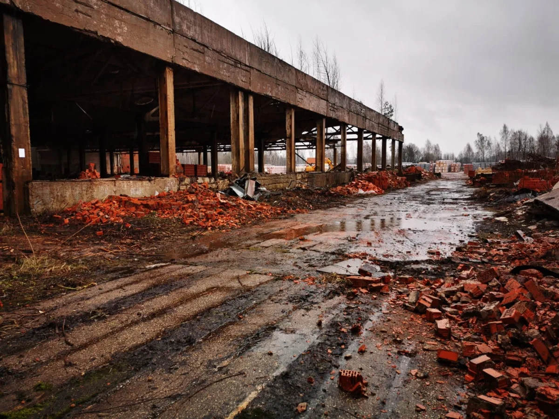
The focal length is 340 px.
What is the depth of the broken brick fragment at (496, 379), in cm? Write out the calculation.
Edges: (482, 370), (507, 385)
Physical span ≈ 17.3 cm
Span in pixels = √((507 − 482)² + (385 − 370)²) = 29 px
Depth = focal length × physical span / span in pixels = 340 × 17.3 / 29 = 202.8 cm
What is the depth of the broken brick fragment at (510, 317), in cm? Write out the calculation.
Edges: (500, 316), (521, 316)
Physical span ≈ 15.7 cm
Span in pixels = 521 − 500 = 21 px
Depth = focal length × physical span / span in pixels = 340 × 15.7 / 21 = 254.2 cm
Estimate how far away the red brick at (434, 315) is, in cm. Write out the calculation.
Edges: (425, 315), (441, 314)
Physical span ≈ 14.5 cm
Span in pixels = √((441 − 425)² + (315 − 314)²) = 16 px
Depth = focal length × physical span / span in pixels = 340 × 14.5 / 16 = 308.1 cm
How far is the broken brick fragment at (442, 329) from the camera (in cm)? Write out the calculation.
Edges: (443, 318), (444, 338)
Physical span ≈ 15.2 cm
Span in pixels = √((444 − 443)² + (338 − 318)²) = 20 px
Depth = focal length × physical span / span in pixels = 340 × 15.2 / 20 = 258.4 cm
